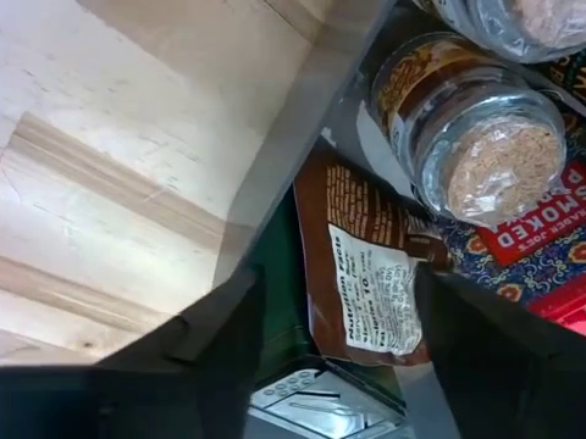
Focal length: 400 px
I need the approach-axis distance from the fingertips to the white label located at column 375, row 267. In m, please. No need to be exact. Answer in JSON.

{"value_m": 0.03}

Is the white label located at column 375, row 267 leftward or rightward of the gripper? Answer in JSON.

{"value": "right"}

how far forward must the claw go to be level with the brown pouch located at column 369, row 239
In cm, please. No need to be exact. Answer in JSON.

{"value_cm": 4}

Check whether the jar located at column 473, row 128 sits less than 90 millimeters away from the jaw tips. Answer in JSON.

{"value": true}

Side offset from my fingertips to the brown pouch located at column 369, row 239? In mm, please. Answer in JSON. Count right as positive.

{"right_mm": 11}

